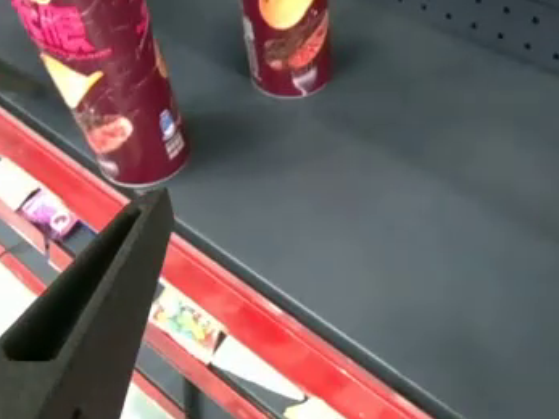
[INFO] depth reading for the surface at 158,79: 12.9 in
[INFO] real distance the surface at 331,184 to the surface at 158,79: 5.0 in
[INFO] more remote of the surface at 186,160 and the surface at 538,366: the surface at 186,160
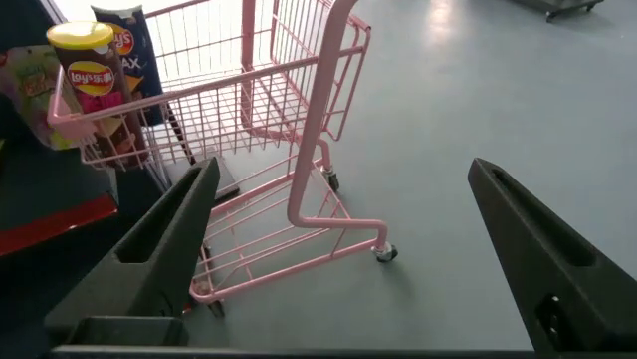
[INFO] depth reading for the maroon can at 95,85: 16.8 in
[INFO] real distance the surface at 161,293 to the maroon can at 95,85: 17.8 in
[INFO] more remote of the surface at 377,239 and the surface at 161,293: the surface at 377,239
